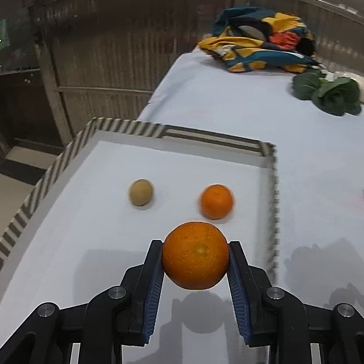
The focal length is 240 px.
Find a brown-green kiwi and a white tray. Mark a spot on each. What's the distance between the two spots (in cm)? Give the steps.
Brown-green kiwi: at (141, 191), depth: about 22.3 cm
White tray: at (26, 208), depth: about 18.8 cm
Difference in the image plane: about 11.1 cm
Depth difference = 22.3 - 18.8 = 3.5 cm
Total distance = sqrt(difference in the image plane^2 + depth difference^2) = sqrt(11.1^2 + 3.5^2) = 11.6 cm
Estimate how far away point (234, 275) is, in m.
0.097
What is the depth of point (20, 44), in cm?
87.1
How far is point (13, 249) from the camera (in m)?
0.172
